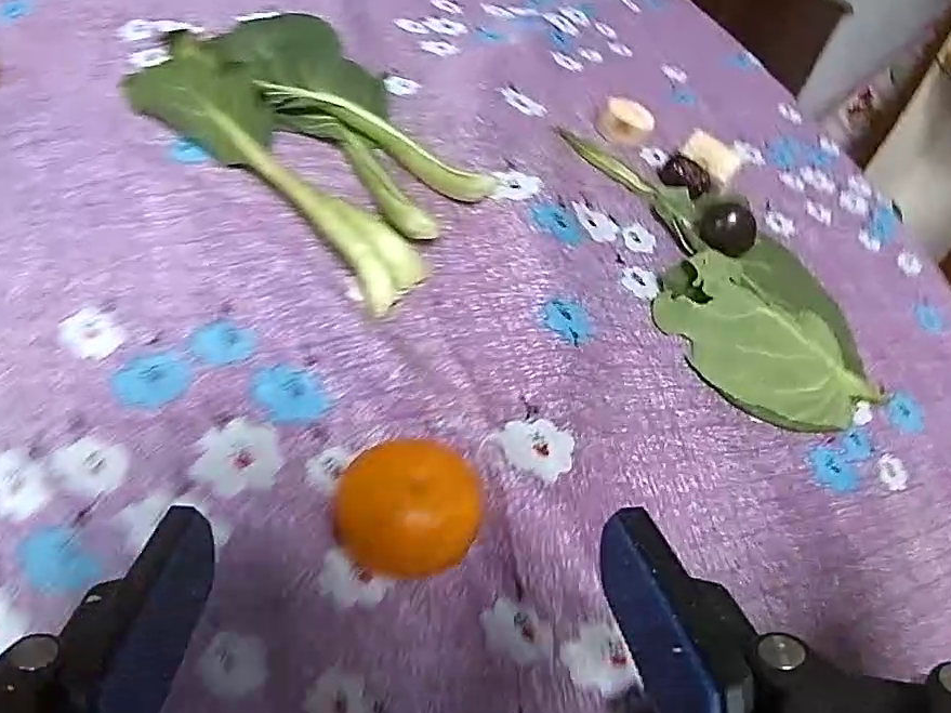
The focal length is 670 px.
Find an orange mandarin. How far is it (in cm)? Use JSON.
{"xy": [408, 506], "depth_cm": 15.2}
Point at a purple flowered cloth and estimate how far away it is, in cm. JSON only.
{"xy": [87, 261], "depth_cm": 21.0}
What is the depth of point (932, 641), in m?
0.182
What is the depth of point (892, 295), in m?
0.320
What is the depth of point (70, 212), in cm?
22.2
